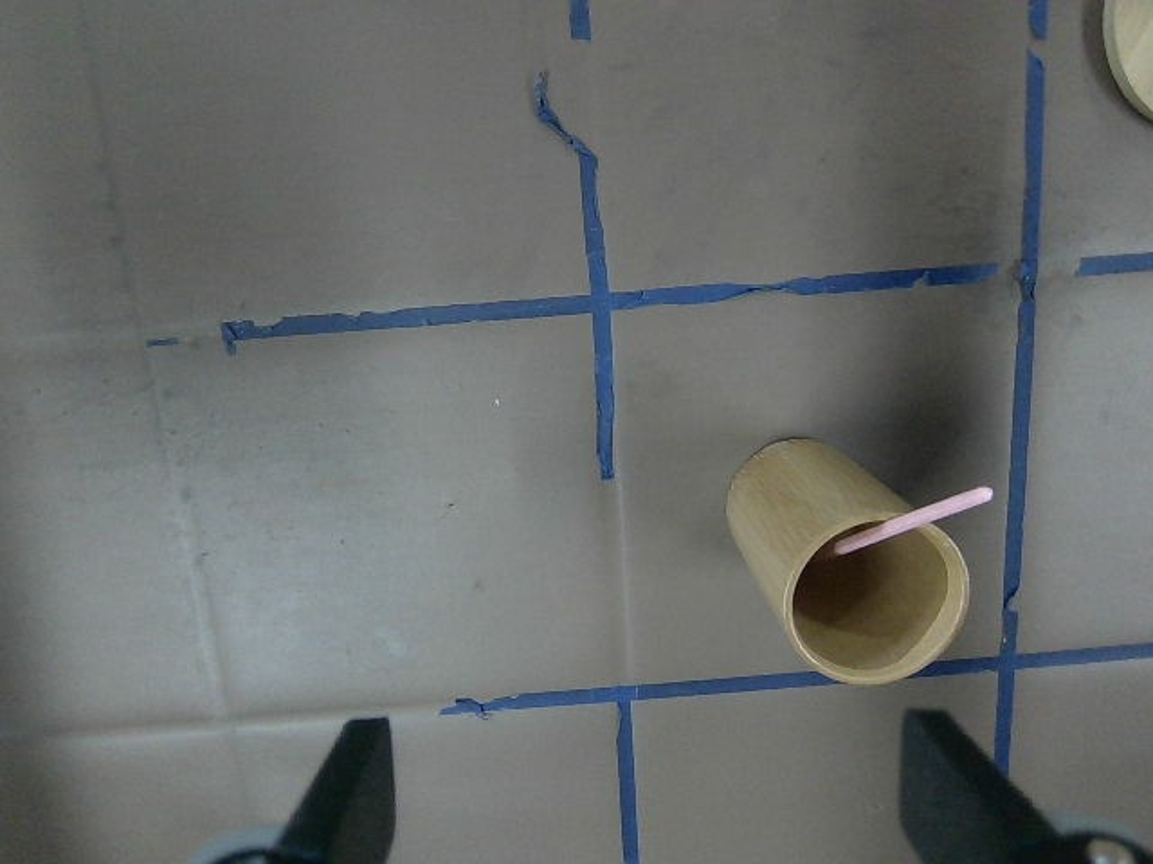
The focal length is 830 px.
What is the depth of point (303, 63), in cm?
42.5
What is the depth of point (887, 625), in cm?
40.2
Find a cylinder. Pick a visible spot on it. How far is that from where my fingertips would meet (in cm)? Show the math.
Where the fingertips would meet: pixel (643, 739), depth ≈ 16.0 cm
Cylinder: pixel (874, 612), depth ≈ 41.7 cm
Ahead = object depth - fingertip depth = 41.7 - 16.0 = 25.7 cm
Right of the fingertips ≈ 13.3 cm
Down from the fingertips ≈ 3.4 cm
Straight-line distance = √(ahead² + right² + down²) = √(25.7² + 13.3² + 3.4²) = 29.1 cm
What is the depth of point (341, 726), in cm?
51.2
